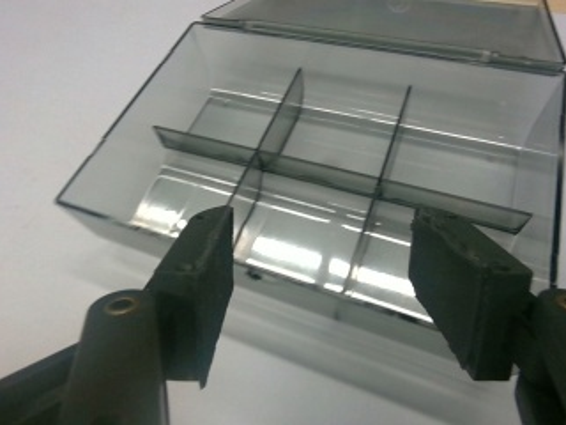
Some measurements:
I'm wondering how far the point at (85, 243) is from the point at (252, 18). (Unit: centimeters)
Just about 15 cm.
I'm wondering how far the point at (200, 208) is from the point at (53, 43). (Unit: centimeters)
Just about 23 cm.
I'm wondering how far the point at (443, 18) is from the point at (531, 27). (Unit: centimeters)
Just about 5 cm.
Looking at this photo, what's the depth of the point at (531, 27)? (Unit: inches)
It's about 9 in away.
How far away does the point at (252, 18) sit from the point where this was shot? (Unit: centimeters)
Looks like 22 cm.
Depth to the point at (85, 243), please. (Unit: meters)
Its depth is about 0.20 m.
